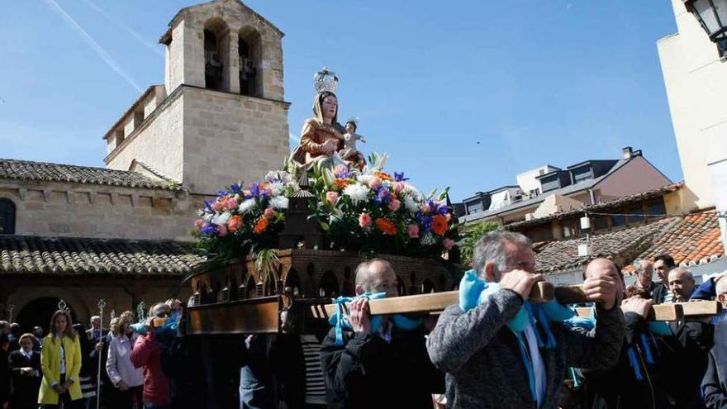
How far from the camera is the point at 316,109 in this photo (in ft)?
19.2

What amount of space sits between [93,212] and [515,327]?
2023 cm

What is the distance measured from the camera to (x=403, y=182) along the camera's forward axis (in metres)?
4.92

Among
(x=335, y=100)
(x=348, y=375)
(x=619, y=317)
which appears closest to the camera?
(x=619, y=317)

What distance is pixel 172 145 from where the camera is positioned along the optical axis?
22547mm

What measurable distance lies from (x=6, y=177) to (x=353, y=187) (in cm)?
1807

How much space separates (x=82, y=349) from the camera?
8.80m

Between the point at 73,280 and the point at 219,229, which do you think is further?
the point at 73,280

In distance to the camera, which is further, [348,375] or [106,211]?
[106,211]

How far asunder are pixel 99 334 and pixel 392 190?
8.54 meters

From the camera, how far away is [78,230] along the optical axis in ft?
65.9

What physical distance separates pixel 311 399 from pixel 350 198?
1.41 meters

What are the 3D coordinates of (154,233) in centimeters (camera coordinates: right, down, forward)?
(-678, 94, 2094)

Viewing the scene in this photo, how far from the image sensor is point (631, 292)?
4.70 metres

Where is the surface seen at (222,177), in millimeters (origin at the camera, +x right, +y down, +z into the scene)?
(-4894, -947, 22375)

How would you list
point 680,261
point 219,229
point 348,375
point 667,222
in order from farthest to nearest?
point 667,222 > point 680,261 > point 219,229 > point 348,375

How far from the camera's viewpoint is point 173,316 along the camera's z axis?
6.28 m

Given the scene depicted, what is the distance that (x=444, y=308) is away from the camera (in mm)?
2504

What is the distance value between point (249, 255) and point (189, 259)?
43.9 ft

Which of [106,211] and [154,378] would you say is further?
[106,211]

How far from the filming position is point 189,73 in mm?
22125

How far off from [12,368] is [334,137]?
259 inches

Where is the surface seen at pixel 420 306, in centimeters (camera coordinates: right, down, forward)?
(23, 41, 258)
